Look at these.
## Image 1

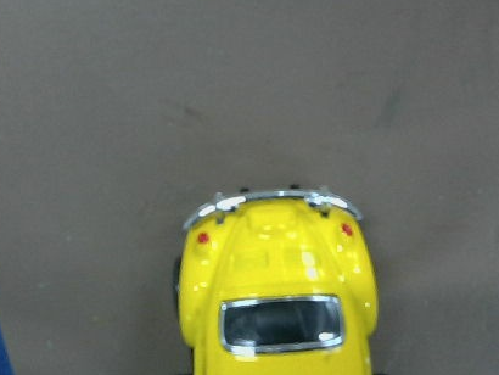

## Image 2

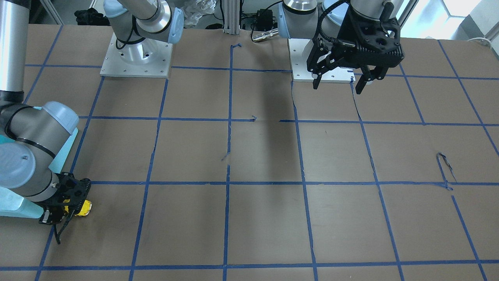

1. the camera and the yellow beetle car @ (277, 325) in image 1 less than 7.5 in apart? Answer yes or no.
Yes
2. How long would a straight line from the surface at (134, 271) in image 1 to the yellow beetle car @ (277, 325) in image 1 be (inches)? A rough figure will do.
Looks like 2 in.
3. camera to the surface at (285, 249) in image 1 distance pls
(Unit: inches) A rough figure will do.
Its depth is about 5 in.
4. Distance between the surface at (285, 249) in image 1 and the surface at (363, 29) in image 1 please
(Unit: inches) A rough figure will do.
Estimated: 2 in.
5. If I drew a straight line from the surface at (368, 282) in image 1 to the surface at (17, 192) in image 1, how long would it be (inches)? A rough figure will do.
Roughly 4 in.
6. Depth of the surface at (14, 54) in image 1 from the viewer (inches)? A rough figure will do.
Around 5 in.
